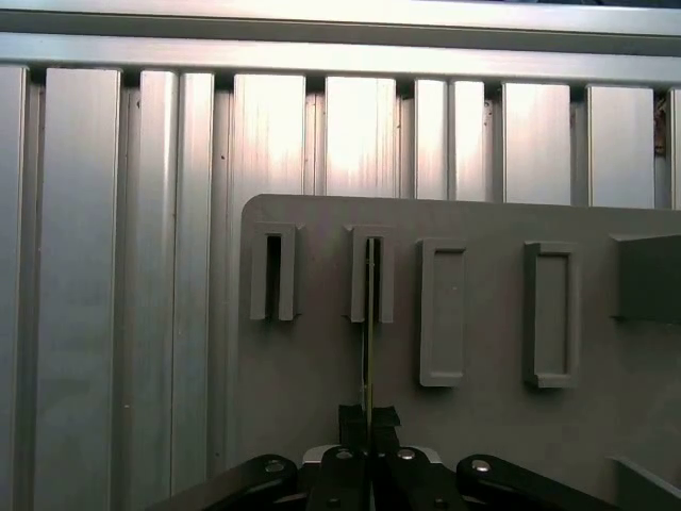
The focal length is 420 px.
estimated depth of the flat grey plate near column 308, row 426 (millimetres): 172
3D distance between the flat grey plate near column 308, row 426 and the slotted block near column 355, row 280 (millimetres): 66
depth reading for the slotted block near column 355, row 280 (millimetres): 154
